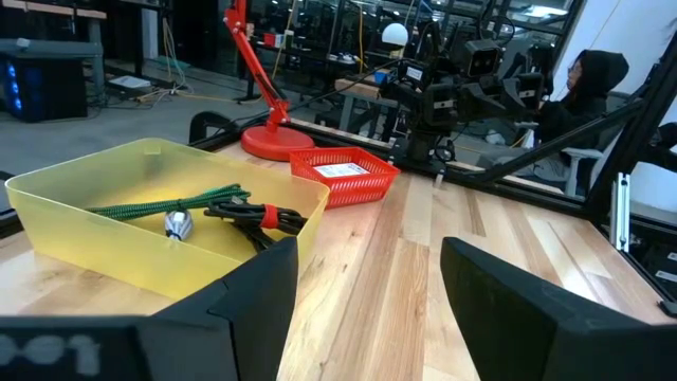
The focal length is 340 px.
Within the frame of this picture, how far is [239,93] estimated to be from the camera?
4.271 metres

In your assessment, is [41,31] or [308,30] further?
[308,30]

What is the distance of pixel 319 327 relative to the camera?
0.299 meters

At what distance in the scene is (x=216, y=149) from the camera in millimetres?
638

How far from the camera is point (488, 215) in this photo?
603mm

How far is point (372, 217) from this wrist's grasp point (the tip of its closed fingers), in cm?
40.4

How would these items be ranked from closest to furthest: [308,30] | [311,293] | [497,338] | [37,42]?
[497,338] < [311,293] < [37,42] < [308,30]

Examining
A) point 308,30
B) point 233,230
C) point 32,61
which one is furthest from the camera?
point 308,30

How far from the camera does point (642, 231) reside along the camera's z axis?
668 mm

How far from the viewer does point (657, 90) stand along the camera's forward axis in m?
0.578

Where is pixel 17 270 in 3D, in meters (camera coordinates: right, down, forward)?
(-0.275, 0.065, 0.288)

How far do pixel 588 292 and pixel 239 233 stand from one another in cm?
44.7

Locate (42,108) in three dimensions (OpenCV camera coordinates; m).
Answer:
(-2.272, -0.655, 2.584)

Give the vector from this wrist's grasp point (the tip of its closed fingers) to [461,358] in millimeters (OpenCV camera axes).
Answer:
(96, 124, 189)

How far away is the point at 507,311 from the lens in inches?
2.81

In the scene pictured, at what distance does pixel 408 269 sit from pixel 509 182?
451 millimetres

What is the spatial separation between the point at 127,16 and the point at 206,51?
976 millimetres

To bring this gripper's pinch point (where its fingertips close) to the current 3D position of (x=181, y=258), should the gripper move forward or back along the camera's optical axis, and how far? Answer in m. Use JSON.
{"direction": "forward", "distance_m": 0.156}

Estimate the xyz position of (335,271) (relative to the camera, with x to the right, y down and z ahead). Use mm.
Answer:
(-6, 84, 376)

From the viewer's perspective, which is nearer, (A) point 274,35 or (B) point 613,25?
(B) point 613,25

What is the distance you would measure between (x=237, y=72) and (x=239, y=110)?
1695 millimetres

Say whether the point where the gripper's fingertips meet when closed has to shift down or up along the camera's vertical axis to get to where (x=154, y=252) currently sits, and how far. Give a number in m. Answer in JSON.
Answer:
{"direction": "down", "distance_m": 0.027}

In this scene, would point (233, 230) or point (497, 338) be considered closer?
point (497, 338)

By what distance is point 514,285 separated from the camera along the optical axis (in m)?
0.072

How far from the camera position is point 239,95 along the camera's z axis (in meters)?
4.169

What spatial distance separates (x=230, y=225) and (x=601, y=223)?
2.301ft

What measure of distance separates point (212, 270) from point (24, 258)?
187mm
